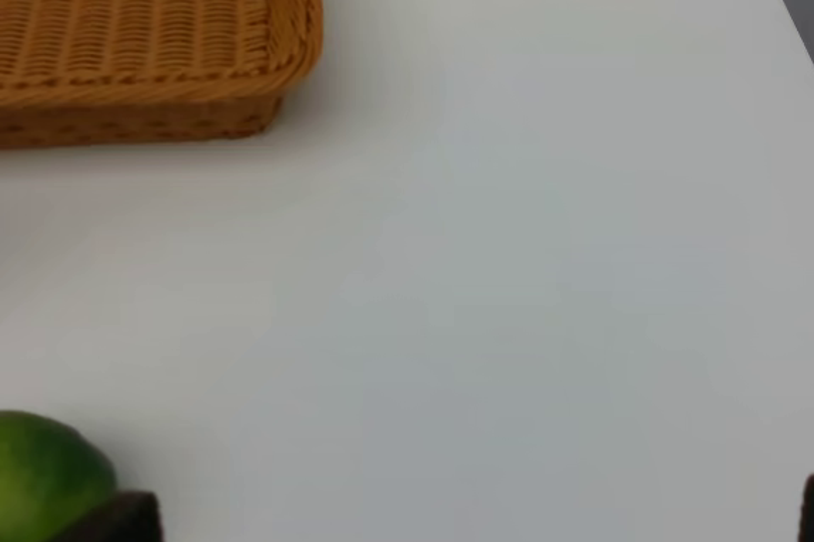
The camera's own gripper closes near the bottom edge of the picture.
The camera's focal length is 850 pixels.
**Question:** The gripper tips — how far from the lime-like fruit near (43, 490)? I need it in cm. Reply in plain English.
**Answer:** roughly 25.1 centimeters

